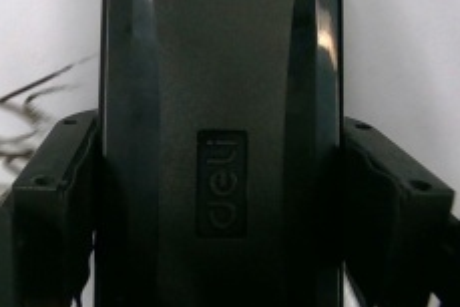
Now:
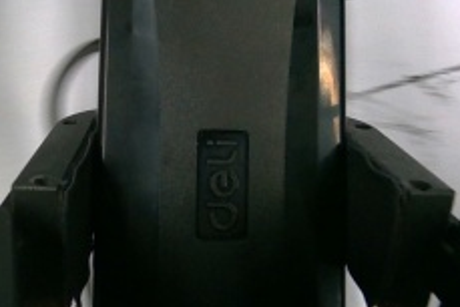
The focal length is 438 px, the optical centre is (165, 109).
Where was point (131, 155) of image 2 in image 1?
moved
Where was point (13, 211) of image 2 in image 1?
on the gripper
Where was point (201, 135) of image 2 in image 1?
moved
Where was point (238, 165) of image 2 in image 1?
moved
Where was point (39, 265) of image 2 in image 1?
on the gripper
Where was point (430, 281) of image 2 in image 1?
on the gripper
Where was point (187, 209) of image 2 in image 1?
moved
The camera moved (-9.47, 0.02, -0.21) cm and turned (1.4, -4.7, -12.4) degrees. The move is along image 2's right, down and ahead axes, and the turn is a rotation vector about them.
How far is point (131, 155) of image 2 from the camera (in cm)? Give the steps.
Match in image 1: it moved, so can't triangulate
Depth ≈ 7.7 cm
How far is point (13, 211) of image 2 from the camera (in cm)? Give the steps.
Match in image 1: it moves with the camera, so can't triangulate
Depth ≈ 6.2 cm
